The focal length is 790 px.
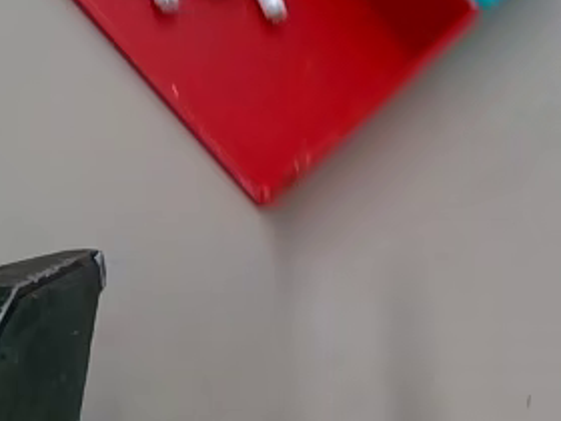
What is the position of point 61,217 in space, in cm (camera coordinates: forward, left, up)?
(18.9, 5.2, -0.2)

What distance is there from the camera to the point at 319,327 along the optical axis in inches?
7.95

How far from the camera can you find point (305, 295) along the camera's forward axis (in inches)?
8.01

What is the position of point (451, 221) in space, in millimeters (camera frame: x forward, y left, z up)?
(224, -49, -3)

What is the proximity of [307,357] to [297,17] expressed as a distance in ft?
0.314

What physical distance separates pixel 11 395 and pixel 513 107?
0.204 metres

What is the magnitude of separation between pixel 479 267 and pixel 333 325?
4.9 cm

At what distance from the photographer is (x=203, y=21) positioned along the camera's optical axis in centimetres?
21.7

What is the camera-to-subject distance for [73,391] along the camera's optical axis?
91 mm

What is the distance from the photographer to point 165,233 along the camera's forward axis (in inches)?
7.73

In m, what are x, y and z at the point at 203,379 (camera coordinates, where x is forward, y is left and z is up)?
(0.188, 0.018, -0.040)

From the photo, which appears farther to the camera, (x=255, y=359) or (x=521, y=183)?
(x=521, y=183)

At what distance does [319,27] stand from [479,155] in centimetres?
6.0

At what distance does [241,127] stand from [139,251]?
4.4 centimetres

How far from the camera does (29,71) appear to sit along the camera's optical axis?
19.8 centimetres

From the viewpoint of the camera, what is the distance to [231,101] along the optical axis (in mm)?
213

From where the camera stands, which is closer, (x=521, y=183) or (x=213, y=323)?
(x=213, y=323)

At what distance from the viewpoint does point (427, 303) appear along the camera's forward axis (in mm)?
214

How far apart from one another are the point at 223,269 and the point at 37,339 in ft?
0.399

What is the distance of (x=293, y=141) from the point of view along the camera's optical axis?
215 mm
